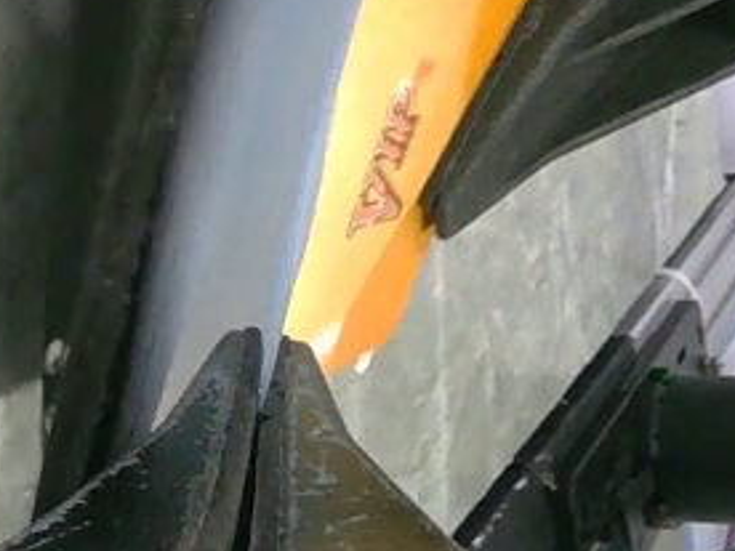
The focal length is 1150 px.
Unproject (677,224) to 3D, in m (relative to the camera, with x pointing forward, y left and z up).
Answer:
(0.597, -0.159, 0.027)

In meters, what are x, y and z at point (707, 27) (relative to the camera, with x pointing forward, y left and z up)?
(0.229, -0.067, 0.049)

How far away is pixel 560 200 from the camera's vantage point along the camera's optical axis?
457mm

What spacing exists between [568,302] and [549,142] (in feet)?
0.81

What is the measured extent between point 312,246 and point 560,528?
0.28 metres

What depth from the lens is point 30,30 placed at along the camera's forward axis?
8.71 inches

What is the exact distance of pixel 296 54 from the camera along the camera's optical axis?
15.4 centimetres

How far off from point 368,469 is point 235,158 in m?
0.07

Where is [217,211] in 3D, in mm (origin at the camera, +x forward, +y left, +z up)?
(163, 22, 9)

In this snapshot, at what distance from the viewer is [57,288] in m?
0.22

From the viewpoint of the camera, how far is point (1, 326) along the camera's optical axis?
0.21m

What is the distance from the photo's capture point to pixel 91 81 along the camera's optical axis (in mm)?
232

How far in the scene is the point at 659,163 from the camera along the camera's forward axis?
57.8 centimetres

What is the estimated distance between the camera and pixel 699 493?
48.1 cm

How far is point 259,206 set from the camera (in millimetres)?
163
